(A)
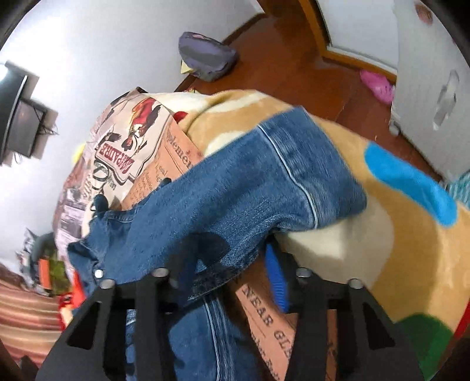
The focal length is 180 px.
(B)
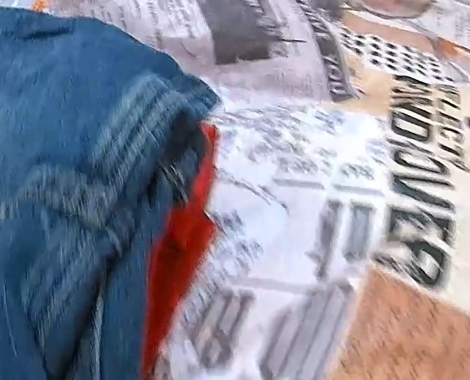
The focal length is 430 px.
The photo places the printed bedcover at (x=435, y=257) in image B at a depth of 195 millimetres.
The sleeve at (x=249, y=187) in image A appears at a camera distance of 122 millimetres.
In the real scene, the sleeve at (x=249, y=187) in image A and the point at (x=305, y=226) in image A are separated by 45 millimetres, point to point.
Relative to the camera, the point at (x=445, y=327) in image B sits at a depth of 167 millimetres.
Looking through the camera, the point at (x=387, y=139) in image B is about 279 millimetres away.
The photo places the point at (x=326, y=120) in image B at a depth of 301 millimetres.
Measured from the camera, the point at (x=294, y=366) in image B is 157 millimetres away.
